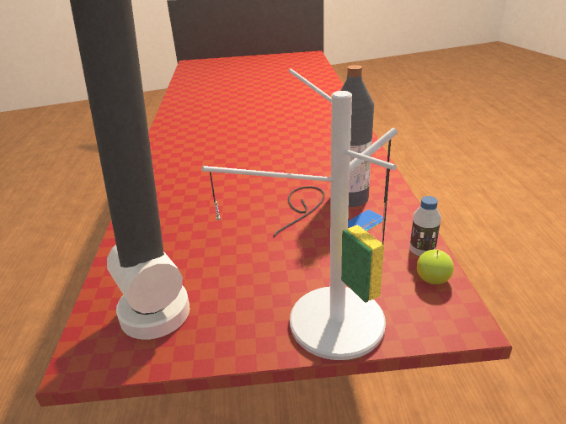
### need distance the sponge at x=361, y=262 to the point at x=433, y=202
332 mm

### What is the distance between the camera and the card at x=365, y=219?
1019 mm

### Estimate the distance between the camera and the bottle at x=425, y=226.
865 mm

### What distance is the sponge at x=361, y=262 from the camera at?
588 mm

### Find the difference in distance from the camera, the point at x=291, y=152 versus the point at x=290, y=251.
395 mm

### Give me the depth of the point at x=172, y=414.
1337 mm

### Report the depth value at the point at x=355, y=245.
588 mm

